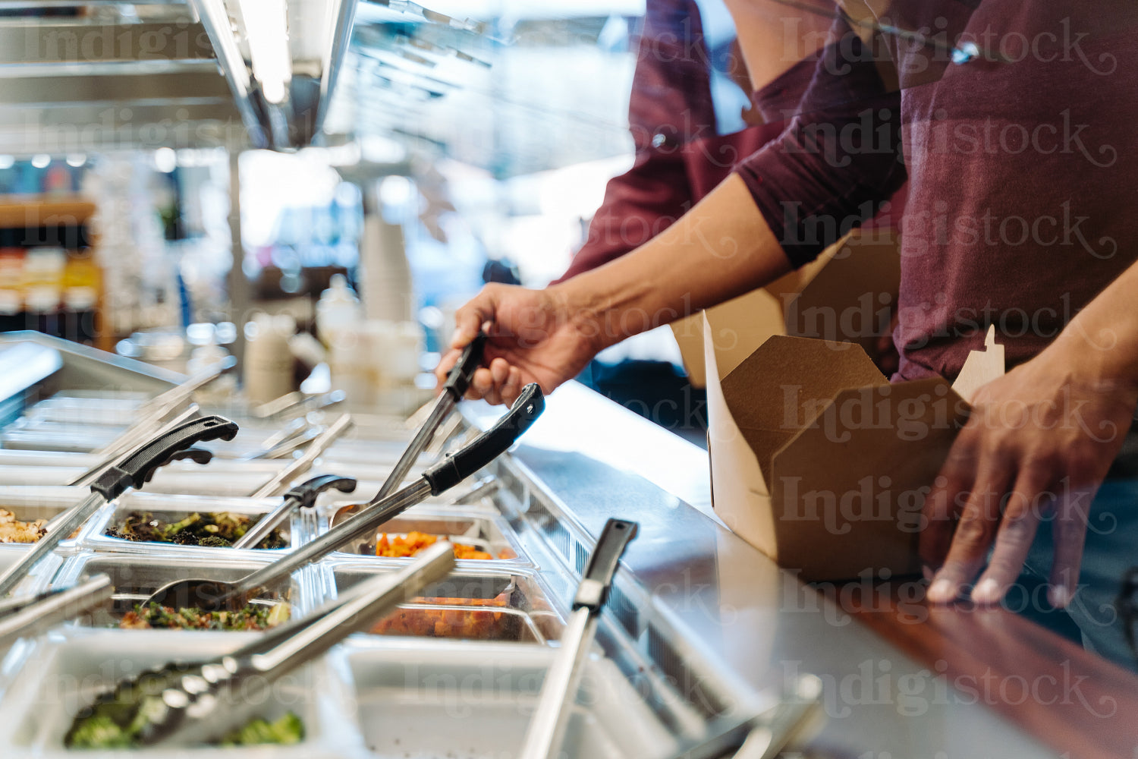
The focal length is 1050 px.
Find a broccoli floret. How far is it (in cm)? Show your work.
Location: (268, 732)
Opposite edges: (221, 741), (303, 726)
Apparent span = √((303 - 221)² + (741 - 726)²) = 83 px
Physical span ≈ 3.9 cm
Depth = focal length × physical span / apparent span = 1050 × 3.9 / 83 = 49.3 cm
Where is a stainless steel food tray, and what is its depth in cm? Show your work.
Location: (179, 568)
Opposite edges: (56, 577), (322, 584)
Apparent span = √((322 - 56)² + (584 - 577)²) = 266 px
Physical span ≈ 18.1 cm
Depth = focal length × physical span / apparent span = 1050 × 18.1 / 266 = 71.4 cm
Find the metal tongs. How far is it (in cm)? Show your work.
Location: (368, 517)
Opposite edges: (146, 602), (542, 407)
Apparent span = √((542 - 146)² + (602 - 407)²) = 441 px
Physical span ≈ 29.0 cm
Depth = focal length × physical span / apparent span = 1050 × 29.0 / 441 = 69.0 cm
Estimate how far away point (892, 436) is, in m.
0.59
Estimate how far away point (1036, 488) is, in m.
0.57
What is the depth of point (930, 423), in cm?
58.7
